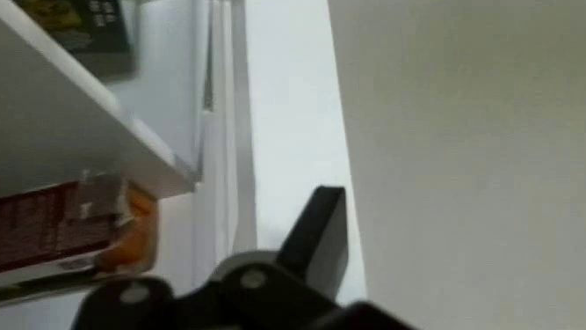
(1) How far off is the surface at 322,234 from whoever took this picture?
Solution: approximately 13.5 cm
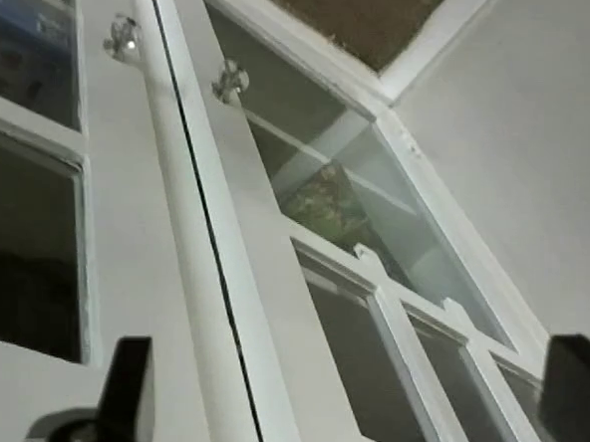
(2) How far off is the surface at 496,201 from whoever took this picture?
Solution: approximately 101.6 cm
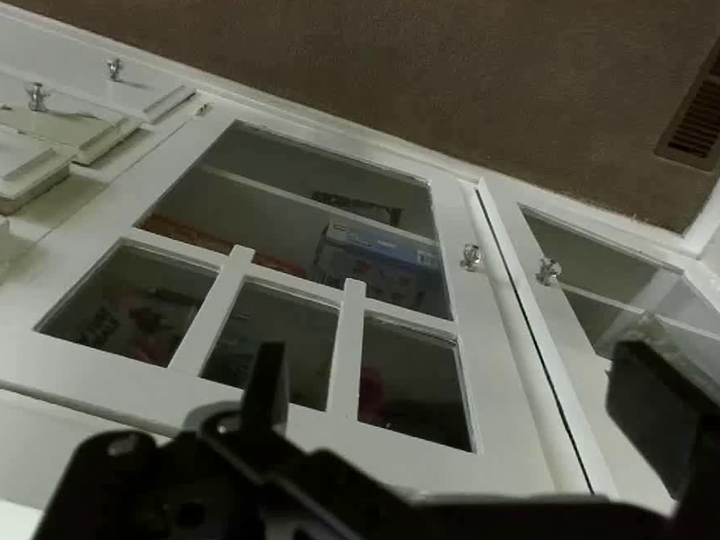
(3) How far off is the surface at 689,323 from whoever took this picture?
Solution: approximately 103.4 cm
